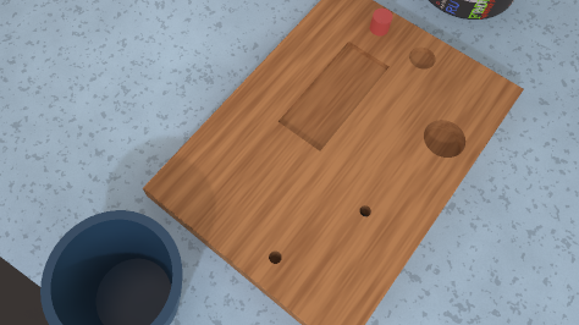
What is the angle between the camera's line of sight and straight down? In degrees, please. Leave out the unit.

23

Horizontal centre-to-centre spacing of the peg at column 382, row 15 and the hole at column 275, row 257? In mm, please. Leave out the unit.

157

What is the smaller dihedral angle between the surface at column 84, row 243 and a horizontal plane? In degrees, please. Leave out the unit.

82

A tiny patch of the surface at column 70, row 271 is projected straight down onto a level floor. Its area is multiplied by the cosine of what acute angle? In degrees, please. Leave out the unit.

81

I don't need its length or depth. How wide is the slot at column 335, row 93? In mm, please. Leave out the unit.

30

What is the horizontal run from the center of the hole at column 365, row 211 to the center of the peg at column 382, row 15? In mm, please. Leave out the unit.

119

